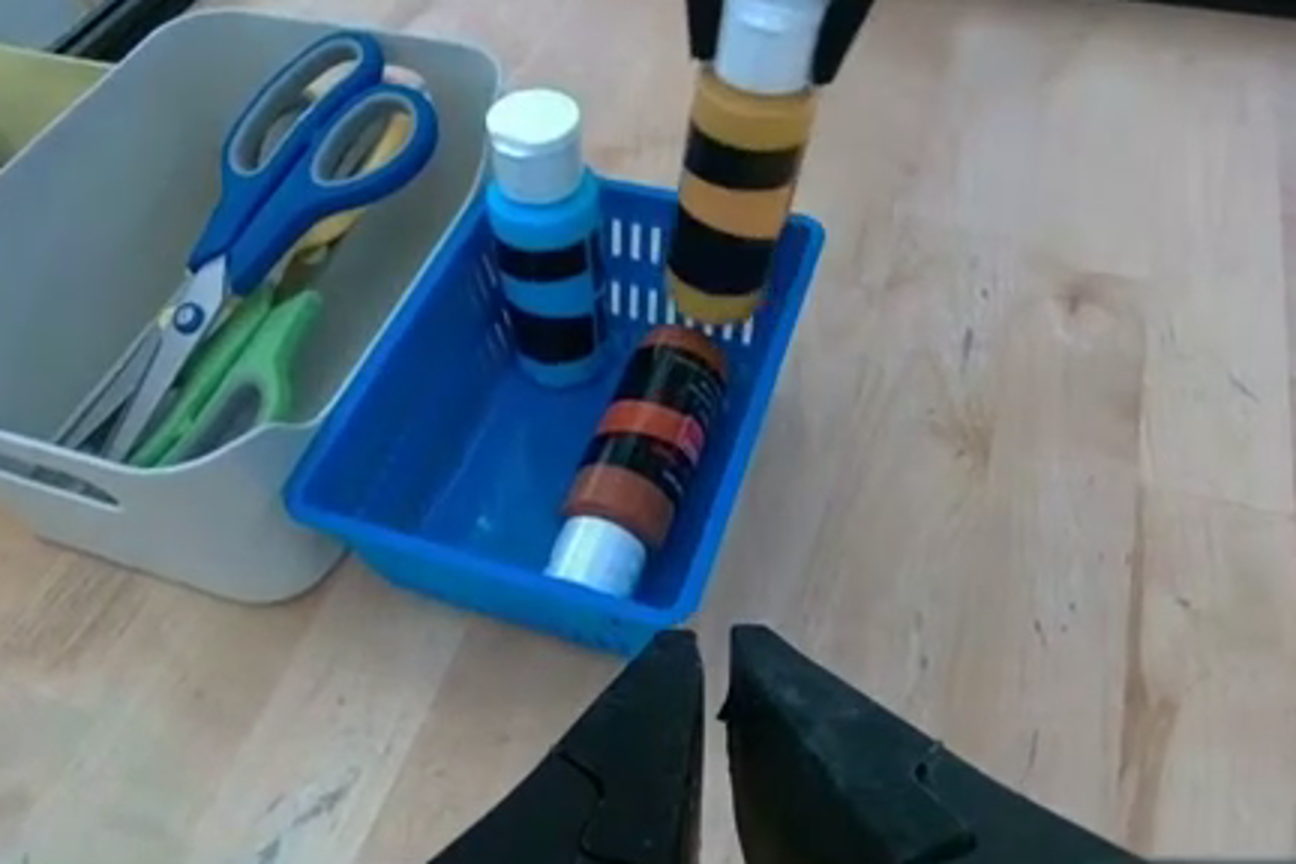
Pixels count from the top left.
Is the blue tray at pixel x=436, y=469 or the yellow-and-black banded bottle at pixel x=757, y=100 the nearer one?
The yellow-and-black banded bottle
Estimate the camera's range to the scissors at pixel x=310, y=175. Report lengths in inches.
12.7in
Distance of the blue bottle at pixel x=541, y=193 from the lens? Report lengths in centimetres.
28.1cm
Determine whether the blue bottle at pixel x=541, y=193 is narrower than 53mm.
Yes
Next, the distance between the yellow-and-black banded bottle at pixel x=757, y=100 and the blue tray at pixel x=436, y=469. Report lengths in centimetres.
15.1cm
